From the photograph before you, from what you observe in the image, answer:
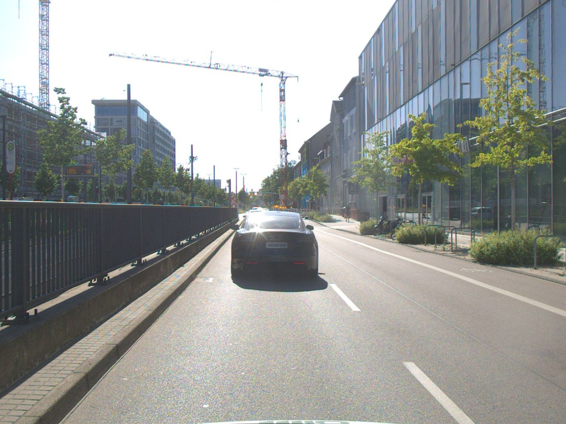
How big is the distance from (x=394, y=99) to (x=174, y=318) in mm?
42429

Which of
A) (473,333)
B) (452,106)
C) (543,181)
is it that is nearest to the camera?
(473,333)

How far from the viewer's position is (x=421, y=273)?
1397 cm

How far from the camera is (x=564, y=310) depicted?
9.11 meters

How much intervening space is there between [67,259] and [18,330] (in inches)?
55.6

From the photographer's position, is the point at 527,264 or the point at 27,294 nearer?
the point at 27,294

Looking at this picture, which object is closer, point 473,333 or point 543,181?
point 473,333

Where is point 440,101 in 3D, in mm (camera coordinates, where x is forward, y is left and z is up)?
(35573, -9745, 6556)

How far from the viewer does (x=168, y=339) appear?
263 inches

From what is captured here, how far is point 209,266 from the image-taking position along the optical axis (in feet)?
49.5

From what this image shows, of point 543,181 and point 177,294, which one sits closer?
point 177,294

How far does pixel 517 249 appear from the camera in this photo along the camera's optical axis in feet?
54.0

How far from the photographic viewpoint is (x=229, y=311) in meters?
8.55

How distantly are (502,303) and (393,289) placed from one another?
7.15 feet

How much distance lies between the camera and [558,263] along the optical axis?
16.0 meters

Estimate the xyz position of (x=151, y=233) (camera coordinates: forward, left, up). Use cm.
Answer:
(1073, 248, -39)

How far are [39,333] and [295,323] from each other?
3697 mm

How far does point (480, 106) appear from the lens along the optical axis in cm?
1781

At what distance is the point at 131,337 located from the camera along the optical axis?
19.9ft

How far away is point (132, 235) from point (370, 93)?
51378mm

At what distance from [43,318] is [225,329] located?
105 inches

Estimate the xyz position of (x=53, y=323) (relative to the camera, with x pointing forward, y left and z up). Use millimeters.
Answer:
(5075, 2050, -947)

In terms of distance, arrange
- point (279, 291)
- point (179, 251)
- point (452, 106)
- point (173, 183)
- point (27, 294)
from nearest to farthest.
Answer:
point (27, 294), point (279, 291), point (179, 251), point (452, 106), point (173, 183)
